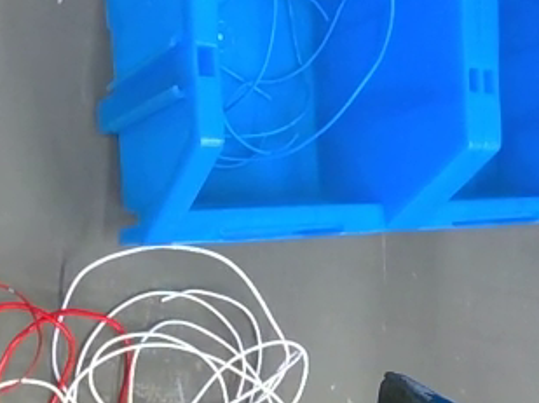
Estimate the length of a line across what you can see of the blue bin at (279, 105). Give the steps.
Real size ~ 18.3 cm
Edges: (114, 62), (496, 62)
Size in the image = 496 - 114 = 382 px
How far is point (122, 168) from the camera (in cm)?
35.1
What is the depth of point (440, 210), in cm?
38.4
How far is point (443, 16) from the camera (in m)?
0.320
